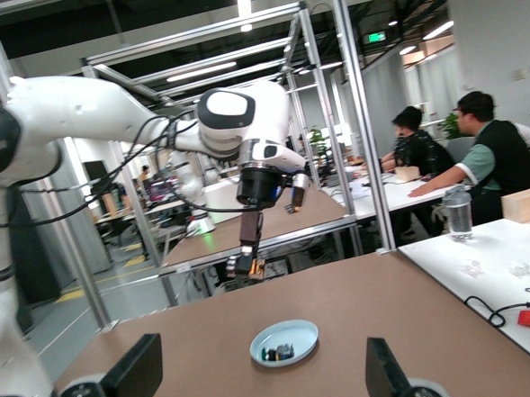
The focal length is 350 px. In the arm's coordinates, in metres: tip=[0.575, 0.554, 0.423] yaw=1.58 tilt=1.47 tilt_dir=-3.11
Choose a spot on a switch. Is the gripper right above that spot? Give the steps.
Switch: at (245, 266)
Spot straight below the gripper: below the picture
Gap right in the picture ≈ -0.088 m
Gap up in the picture ≈ 0.417 m
Picture right, in the arm's axes = (cos(yaw), sin(yaw)) = (cos(1.58), sin(1.58)) = (-0.009, 1.000)
Picture up, in the arm's axes = (-sin(yaw), cos(yaw)) = (-1.000, -0.009)
Move = gap right × picture right + gap up × picture up = -0.088 × (-0.009, 1.000) + 0.417 × (-1.000, -0.009) = (-0.416, -0.092) m
Goal = tip + move = (0.575, 0.554) + (-0.416, -0.092) = (0.159, 0.462) m
Distance to move = √((-0.416)² + (-0.092)²) = 0.426 m
Lined up (within 0.02 m)? 0.426 ≥ 0.02, so no
